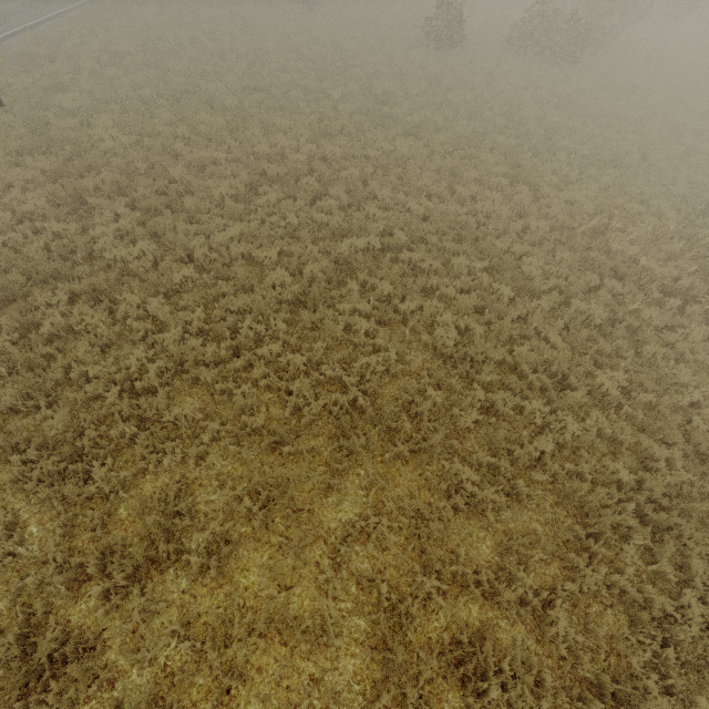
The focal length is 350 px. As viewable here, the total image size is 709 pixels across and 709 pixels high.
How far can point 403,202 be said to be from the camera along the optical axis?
11.7 m

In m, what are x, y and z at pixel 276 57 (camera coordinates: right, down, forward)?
(-4.36, -16.60, 19.78)

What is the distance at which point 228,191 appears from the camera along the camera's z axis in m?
11.1

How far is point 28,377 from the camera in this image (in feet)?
20.9

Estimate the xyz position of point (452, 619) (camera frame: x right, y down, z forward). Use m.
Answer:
(1.45, 3.91, 5.23)

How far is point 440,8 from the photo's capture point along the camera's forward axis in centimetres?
2234

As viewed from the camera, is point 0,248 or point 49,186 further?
point 49,186

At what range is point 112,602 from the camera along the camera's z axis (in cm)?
485

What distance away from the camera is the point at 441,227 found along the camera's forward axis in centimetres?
1073

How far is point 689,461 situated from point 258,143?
15.4 meters

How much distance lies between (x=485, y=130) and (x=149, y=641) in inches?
784

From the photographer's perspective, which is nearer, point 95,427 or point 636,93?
point 95,427

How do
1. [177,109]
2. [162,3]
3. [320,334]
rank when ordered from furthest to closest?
[162,3], [177,109], [320,334]

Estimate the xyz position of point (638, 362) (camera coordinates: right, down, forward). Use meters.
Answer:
(6.75, 0.20, 8.42)

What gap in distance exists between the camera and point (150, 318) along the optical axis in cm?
775

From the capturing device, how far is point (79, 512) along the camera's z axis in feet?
18.1

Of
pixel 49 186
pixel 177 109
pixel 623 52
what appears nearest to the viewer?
pixel 49 186

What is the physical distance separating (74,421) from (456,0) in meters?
30.6

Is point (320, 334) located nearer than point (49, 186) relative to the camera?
Yes

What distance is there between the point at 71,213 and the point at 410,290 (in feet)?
32.1

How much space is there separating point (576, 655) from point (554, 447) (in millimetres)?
3092

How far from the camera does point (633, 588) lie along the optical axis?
5.40 meters

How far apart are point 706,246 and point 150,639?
1705cm
